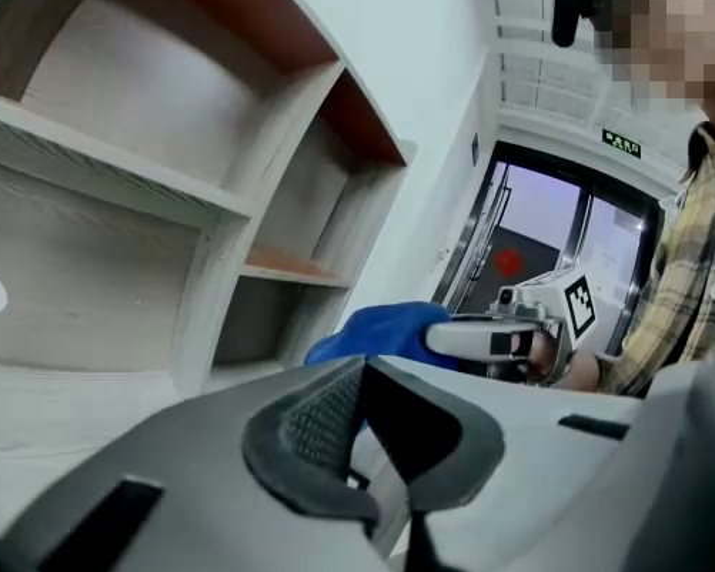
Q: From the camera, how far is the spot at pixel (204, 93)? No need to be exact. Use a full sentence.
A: Looking through the camera, the spot at pixel (204, 93) is about 18 cm away.
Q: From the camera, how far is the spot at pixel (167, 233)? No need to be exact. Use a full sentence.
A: Looking through the camera, the spot at pixel (167, 233) is about 24 cm away.
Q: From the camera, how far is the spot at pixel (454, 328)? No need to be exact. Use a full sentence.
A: Looking through the camera, the spot at pixel (454, 328) is about 17 cm away.
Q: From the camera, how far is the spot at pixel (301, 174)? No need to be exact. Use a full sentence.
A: Looking through the camera, the spot at pixel (301, 174) is about 37 cm away.
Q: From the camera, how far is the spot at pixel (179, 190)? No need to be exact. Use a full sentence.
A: Looking through the camera, the spot at pixel (179, 190) is about 14 cm away.
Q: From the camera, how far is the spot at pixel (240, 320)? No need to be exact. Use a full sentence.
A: Looking through the camera, the spot at pixel (240, 320) is about 42 cm away.
